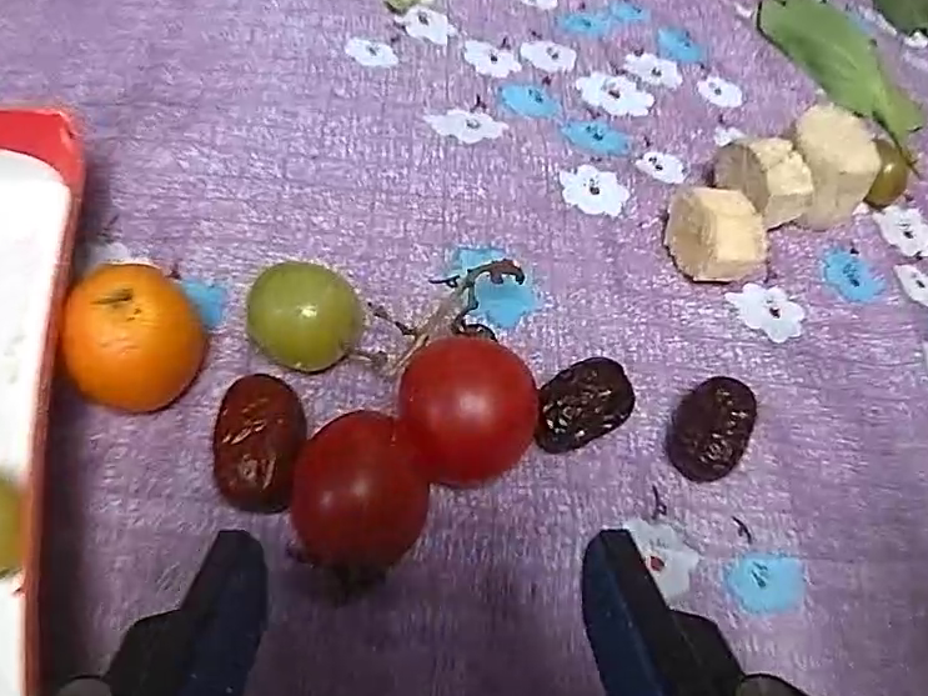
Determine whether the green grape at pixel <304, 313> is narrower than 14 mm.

No

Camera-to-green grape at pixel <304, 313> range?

Approximately 180 mm

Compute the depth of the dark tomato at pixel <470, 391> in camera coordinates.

Approximately 165 mm

